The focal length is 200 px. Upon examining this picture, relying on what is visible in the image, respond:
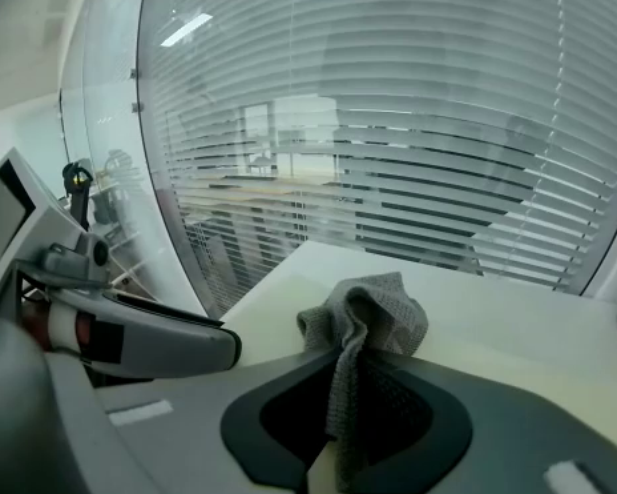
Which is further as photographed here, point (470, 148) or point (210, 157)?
point (210, 157)

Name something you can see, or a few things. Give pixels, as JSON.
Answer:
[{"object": "grey waffle-weave cloth", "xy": [363, 316]}]

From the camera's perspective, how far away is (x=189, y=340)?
94mm

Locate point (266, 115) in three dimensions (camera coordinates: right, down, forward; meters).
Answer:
(-0.080, -0.224, 0.318)

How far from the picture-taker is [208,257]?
2.242 feet

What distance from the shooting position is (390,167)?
0.262 m

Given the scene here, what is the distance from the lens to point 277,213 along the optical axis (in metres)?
0.417

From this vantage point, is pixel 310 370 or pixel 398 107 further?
pixel 398 107

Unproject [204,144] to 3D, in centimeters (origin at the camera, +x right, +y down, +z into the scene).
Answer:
(-24.5, -23.0, 42.7)

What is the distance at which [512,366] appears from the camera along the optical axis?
99 mm

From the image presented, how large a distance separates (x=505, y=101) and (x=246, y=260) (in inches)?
24.70

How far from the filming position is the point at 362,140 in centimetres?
26.5

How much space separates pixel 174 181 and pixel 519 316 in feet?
2.697

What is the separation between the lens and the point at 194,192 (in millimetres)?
536

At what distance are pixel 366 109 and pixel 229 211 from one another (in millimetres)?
385

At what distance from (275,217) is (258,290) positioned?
20.2 cm

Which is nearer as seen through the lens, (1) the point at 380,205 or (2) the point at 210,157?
(1) the point at 380,205

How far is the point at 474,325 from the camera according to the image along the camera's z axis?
0.531ft
